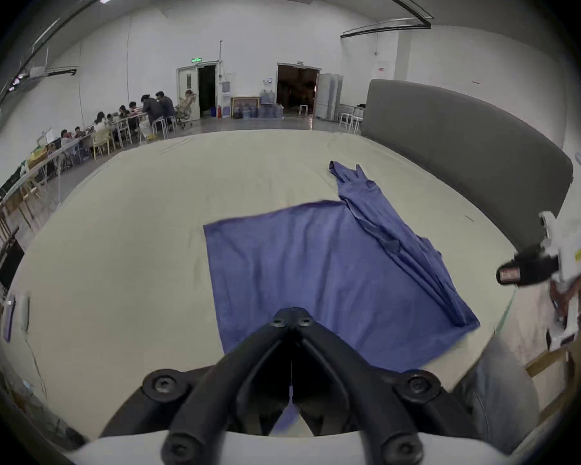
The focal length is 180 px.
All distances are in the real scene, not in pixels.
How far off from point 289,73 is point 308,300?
7.75 metres

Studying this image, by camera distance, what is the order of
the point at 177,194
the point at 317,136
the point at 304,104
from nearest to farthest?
1. the point at 177,194
2. the point at 317,136
3. the point at 304,104

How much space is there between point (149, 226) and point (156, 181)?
276 mm

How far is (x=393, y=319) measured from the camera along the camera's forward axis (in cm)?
23.8

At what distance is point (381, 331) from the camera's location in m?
0.23

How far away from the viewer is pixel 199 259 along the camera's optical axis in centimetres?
30.3

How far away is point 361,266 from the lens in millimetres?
312

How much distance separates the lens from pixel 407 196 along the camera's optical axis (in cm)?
56.1

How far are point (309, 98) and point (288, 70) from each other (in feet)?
5.08

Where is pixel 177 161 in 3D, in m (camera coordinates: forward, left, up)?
(0.667, 0.497, 0.311)

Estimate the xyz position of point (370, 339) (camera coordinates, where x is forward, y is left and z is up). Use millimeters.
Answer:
(216, -113, -152)

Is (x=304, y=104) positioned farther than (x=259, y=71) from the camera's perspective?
Yes

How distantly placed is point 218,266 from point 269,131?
1134 millimetres

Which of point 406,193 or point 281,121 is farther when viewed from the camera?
point 281,121

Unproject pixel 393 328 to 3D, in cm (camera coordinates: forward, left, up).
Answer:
(22.7, -15.7, -14.6)

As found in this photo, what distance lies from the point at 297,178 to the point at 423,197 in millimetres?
497

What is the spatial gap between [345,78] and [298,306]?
8.47 metres

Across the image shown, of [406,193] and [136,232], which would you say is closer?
[136,232]

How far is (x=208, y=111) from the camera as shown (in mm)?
5360

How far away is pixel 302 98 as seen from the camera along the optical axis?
6.14 m

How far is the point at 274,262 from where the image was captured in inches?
12.04

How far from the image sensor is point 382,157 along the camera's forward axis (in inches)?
34.84

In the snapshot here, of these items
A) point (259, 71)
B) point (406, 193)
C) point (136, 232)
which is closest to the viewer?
point (136, 232)
